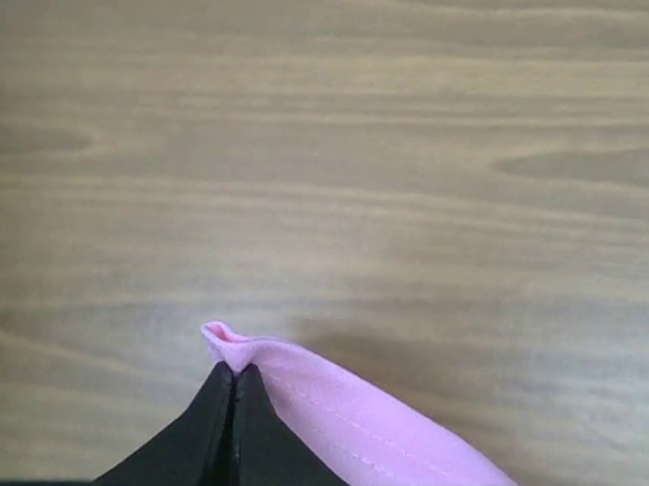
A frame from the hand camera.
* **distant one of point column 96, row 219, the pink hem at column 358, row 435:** Point column 96, row 219
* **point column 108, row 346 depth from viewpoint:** 0.22 m
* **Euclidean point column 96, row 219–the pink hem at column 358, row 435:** 0.12 m
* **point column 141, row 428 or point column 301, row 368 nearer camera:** Point column 301, row 368
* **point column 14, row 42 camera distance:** 0.24 m
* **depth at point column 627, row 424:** 0.20 m
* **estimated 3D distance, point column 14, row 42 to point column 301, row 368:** 0.17 m
